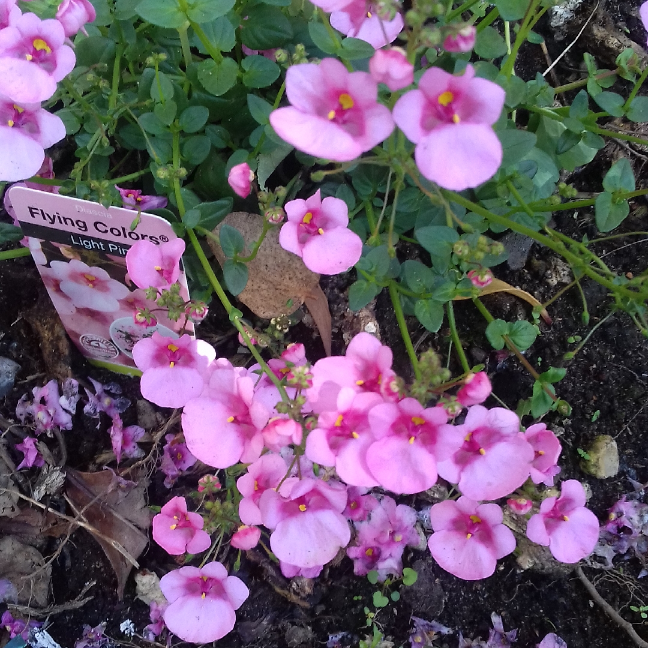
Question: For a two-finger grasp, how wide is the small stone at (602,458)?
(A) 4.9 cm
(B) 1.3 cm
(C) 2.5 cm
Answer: B

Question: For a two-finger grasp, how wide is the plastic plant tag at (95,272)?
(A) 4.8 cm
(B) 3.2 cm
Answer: A

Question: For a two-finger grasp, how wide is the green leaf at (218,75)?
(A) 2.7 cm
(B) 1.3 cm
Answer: B

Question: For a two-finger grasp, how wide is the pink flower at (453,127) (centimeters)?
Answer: 2.4 cm

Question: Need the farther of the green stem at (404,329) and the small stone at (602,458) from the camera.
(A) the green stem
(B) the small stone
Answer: B

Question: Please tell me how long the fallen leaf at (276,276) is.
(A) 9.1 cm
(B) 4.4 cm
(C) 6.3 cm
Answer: C

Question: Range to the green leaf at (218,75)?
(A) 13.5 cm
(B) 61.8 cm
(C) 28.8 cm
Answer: C

